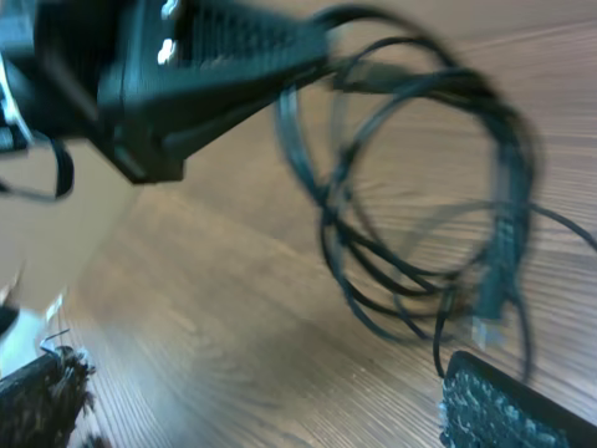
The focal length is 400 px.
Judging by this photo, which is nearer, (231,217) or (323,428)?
(323,428)

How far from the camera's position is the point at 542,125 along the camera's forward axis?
43.6 centimetres

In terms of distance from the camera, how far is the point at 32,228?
2.616 feet

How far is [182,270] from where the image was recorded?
657mm

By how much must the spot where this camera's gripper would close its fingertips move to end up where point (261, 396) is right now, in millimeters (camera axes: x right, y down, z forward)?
(-34, 156, 349)

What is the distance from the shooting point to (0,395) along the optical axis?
0.065m

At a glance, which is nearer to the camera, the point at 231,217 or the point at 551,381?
the point at 551,381

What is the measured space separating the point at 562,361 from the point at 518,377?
34 mm

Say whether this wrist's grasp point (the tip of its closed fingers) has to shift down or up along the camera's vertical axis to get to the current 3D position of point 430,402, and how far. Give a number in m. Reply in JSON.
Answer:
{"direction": "down", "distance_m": 0.117}

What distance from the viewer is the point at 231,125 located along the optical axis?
0.537ft

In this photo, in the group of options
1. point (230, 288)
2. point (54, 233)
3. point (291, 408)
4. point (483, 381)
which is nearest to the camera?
point (483, 381)

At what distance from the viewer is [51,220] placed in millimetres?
819

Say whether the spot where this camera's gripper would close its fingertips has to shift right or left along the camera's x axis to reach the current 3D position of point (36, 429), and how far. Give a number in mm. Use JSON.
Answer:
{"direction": "left", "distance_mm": 42}

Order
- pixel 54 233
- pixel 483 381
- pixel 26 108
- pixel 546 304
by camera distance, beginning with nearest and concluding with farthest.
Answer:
pixel 483 381 → pixel 26 108 → pixel 546 304 → pixel 54 233

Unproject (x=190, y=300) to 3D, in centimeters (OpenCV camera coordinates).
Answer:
(-16.4, 11.6, 60.2)

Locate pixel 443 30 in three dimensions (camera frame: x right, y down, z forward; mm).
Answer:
(206, -277, 588)

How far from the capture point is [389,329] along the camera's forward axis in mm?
405

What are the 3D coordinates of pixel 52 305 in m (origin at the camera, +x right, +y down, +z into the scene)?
(-0.545, 0.181, 0.855)

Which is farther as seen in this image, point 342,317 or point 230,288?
point 230,288

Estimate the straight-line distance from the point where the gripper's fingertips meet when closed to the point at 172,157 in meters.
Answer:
0.108

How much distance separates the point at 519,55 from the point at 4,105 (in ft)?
1.795

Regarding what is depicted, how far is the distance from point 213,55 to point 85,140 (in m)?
0.060

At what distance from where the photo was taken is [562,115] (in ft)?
1.409

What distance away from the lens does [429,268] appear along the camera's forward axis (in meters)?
0.418

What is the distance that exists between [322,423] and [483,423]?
0.343 meters

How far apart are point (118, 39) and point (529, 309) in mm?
358

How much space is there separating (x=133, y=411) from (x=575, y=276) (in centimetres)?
54.0
